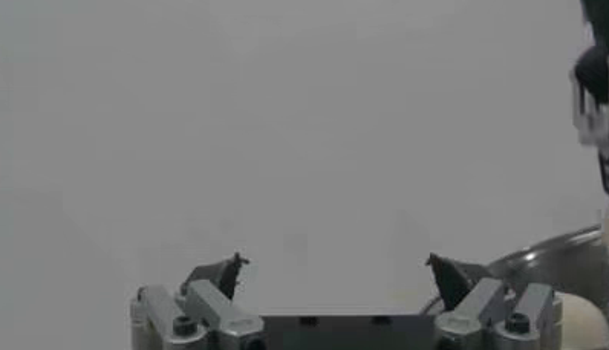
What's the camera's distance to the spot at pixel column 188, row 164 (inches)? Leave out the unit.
25.1
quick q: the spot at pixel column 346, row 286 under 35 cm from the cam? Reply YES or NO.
NO.
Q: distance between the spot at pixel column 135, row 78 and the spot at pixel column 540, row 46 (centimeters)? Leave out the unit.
58.0
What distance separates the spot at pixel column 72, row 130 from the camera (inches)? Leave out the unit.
24.5
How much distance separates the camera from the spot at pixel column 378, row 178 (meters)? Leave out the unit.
0.672
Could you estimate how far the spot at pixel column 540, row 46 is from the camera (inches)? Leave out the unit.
28.9
